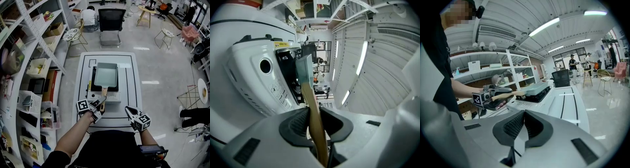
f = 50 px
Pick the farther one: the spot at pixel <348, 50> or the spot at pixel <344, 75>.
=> The spot at pixel <344, 75>
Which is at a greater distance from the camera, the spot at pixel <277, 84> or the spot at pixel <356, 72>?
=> The spot at pixel <356, 72>
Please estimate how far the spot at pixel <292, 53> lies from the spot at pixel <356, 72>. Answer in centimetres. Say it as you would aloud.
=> Two hundred thirty-three centimetres
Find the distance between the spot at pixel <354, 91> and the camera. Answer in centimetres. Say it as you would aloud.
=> Two hundred forty-nine centimetres
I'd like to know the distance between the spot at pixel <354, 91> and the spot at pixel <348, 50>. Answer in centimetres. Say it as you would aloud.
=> Two hundred forty-nine centimetres
